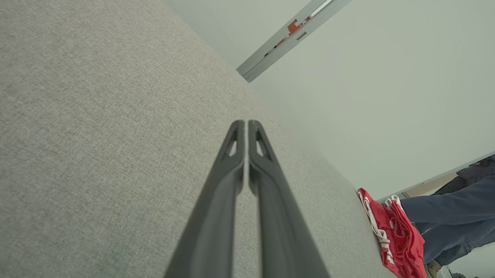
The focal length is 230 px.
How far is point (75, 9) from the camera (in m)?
0.244
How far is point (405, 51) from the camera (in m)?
0.724
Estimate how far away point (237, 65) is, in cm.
81.0
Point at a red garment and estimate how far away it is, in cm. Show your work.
Location: (400, 239)
Edges: (379, 243), (416, 230)
Size in pixels = sqrt((416 - 379)^2 + (243 - 230)^2) = 39 px
Actual size ≈ 8.4 cm
Distance from the camera = focal length * actual size / size in pixels = 230 * 8.4 / 39 = 49.5 cm
